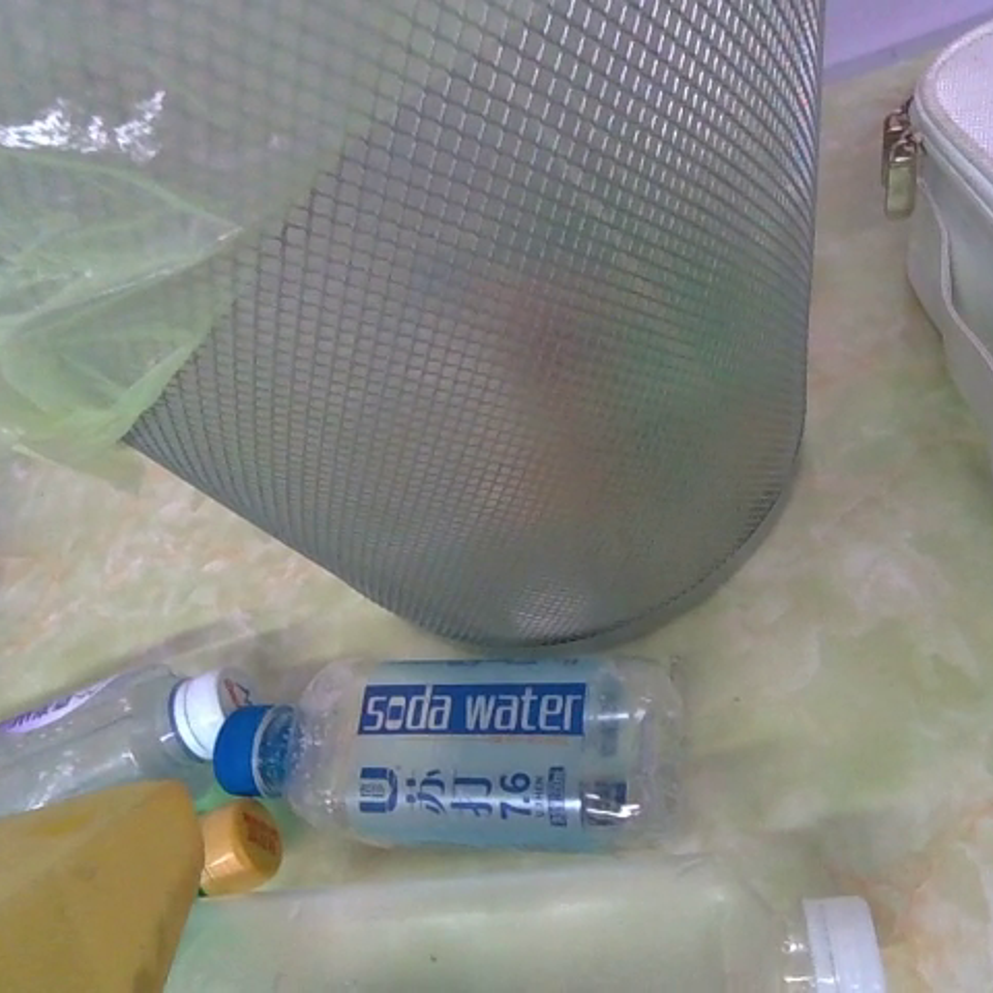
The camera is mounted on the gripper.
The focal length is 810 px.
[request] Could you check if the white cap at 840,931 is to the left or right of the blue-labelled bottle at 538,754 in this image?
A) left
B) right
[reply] B)
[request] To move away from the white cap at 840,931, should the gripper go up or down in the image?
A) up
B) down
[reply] A)
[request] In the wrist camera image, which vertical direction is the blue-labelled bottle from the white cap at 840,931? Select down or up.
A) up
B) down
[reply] A)
